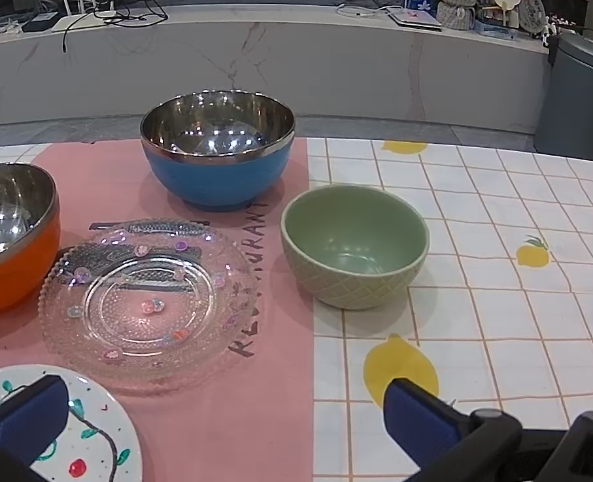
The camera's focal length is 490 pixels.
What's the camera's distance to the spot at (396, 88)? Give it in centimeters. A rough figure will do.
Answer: Around 145 cm.
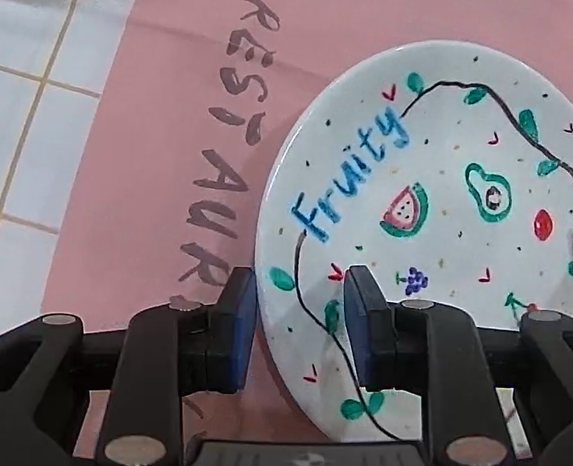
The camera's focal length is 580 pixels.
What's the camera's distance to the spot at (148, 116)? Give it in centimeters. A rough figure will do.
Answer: Around 19 cm.
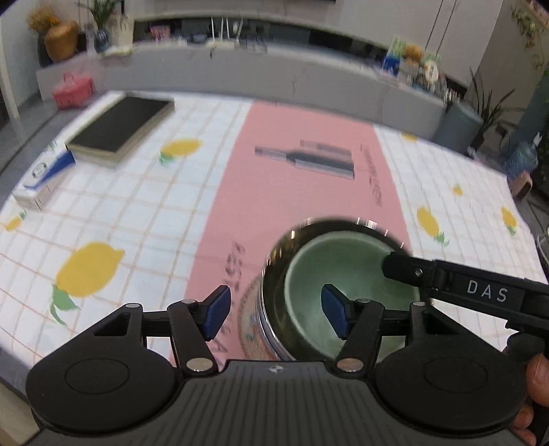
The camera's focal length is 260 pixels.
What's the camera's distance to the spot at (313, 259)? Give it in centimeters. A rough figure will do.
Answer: Around 18 cm.
